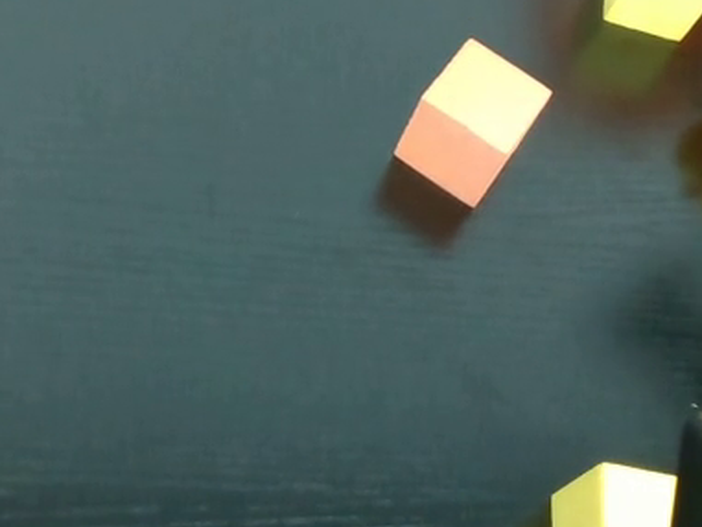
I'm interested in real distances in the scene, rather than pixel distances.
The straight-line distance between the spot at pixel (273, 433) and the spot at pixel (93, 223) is 4 inches.
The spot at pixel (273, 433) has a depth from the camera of 14 inches.
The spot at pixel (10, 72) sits 16 inches from the camera.
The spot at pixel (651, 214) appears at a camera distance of 17 inches.
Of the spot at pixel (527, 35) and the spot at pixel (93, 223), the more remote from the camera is the spot at pixel (527, 35).
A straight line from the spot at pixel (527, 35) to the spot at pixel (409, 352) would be 7 inches long.
